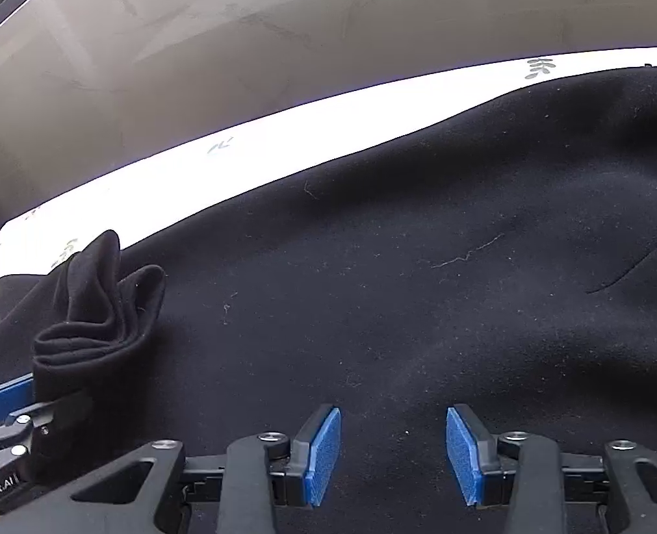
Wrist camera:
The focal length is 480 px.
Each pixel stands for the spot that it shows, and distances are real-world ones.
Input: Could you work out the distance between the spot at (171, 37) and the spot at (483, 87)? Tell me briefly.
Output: Just about 51.0 centimetres.
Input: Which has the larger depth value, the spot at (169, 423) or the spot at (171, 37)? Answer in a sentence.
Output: The spot at (171, 37) is further.
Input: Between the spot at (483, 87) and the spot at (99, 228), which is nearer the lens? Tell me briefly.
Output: The spot at (483, 87), by the look of it.
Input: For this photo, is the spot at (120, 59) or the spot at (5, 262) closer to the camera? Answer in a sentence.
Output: The spot at (5, 262) is in front.
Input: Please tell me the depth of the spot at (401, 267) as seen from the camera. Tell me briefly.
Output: Around 22.4 centimetres.
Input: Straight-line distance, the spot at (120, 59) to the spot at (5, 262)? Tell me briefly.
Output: Somewhere around 36.6 centimetres.
